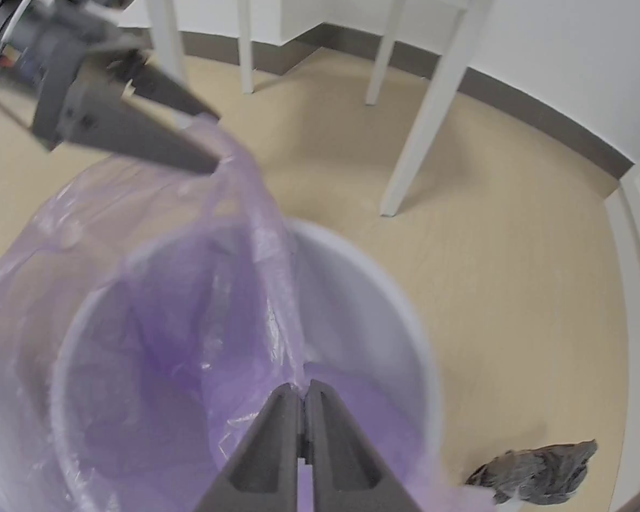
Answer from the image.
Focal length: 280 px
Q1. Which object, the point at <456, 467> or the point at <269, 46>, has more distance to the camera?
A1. point at <269, 46>

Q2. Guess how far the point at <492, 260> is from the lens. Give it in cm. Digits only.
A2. 49.0

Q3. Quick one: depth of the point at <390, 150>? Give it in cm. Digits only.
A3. 60.2

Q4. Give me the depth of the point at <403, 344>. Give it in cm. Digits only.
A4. 16.9

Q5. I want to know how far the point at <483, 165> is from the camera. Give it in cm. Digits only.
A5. 62.2

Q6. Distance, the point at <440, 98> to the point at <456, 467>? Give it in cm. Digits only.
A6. 48.6

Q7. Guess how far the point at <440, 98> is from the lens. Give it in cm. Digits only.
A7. 30.2

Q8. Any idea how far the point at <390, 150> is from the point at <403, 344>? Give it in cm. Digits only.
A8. 53.2

